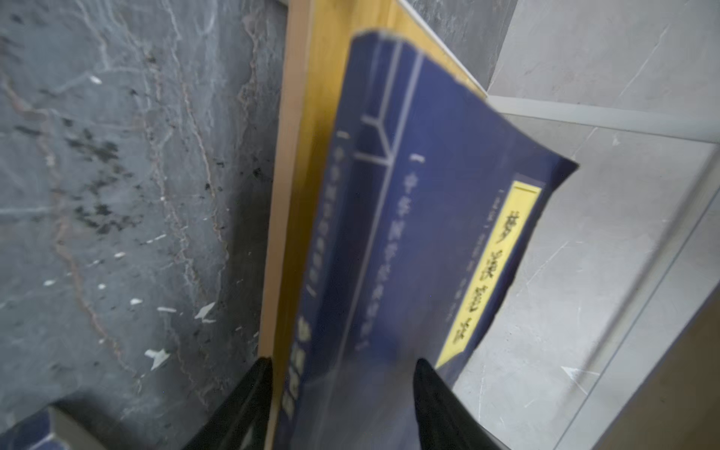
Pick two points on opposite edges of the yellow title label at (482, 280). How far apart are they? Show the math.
Real size ≈ 9.1 cm
Edges: (443, 363), (528, 184)
Size in the image = √((528 - 443)² + (363 - 184)²) = 198 px
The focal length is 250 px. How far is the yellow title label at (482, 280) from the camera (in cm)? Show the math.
Depth = focal length · real size / size in the image = 250 · 9.1 / 198 = 11.5 cm
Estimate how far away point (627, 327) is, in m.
0.283
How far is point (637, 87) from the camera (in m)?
0.262
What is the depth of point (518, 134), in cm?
8.7
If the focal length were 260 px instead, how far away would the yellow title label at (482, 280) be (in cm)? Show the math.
Depth = focal length · real size / size in the image = 260 · 9.1 / 198 = 11.9 cm
